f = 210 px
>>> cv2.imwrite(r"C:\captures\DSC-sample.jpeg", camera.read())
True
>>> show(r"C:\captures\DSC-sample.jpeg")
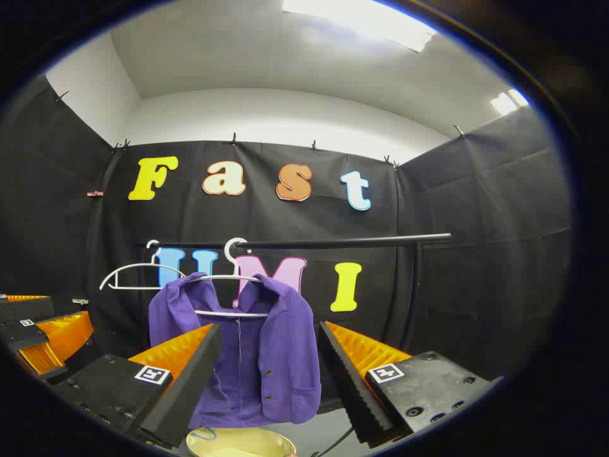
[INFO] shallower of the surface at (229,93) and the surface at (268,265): The surface at (268,265)
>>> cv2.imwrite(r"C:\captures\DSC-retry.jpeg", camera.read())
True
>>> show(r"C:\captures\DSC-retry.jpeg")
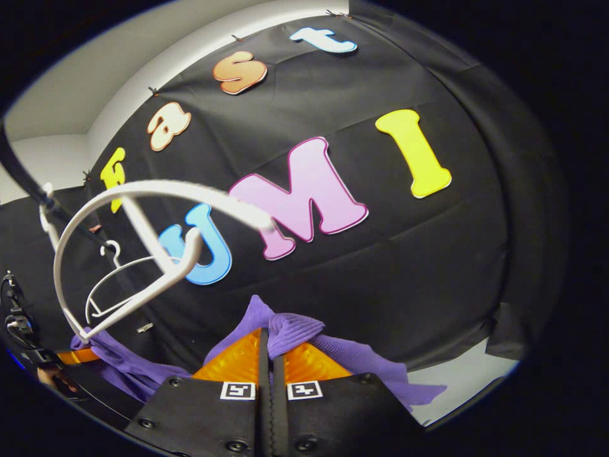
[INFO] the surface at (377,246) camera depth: 0.6 meters
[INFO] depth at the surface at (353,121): 0.5 meters
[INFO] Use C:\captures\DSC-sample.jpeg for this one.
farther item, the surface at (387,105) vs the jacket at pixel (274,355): The surface at (387,105)
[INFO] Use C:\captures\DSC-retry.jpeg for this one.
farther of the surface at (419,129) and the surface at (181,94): The surface at (181,94)
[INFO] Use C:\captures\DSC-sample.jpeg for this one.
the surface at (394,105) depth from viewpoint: 1.9 meters
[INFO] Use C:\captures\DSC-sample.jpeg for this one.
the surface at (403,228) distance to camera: 1.2 meters
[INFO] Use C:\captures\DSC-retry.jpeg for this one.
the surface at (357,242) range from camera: 0.6 meters
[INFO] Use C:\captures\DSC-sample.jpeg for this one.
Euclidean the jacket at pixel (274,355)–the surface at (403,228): 1.2 meters
